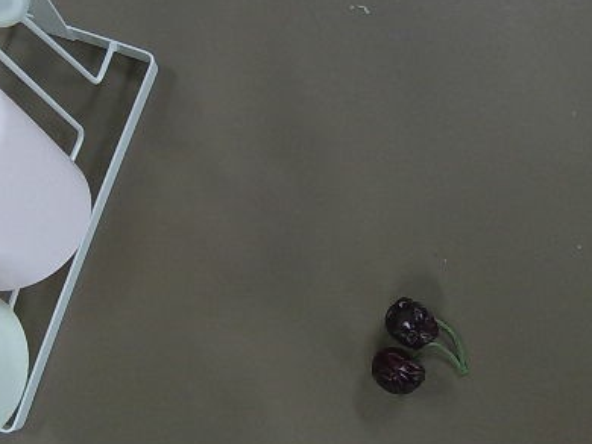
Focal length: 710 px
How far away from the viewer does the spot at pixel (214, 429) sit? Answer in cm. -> 37.7 centimetres
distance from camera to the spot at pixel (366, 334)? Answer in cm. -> 39.1 centimetres
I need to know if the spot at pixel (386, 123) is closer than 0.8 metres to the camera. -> Yes
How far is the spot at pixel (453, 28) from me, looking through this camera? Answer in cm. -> 42.8 centimetres
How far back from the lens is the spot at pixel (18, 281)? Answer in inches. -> 11.6 inches
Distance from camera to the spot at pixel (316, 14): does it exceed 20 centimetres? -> Yes
